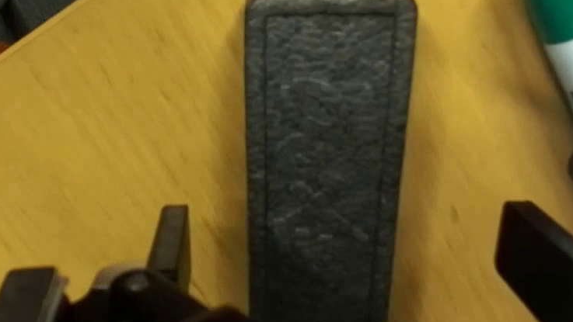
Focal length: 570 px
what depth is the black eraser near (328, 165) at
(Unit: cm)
19.2

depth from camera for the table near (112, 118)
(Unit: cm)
21.0

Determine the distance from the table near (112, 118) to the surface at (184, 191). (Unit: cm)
3.9

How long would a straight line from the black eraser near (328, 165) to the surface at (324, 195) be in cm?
1.1

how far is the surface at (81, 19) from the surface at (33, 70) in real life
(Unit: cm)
2.8

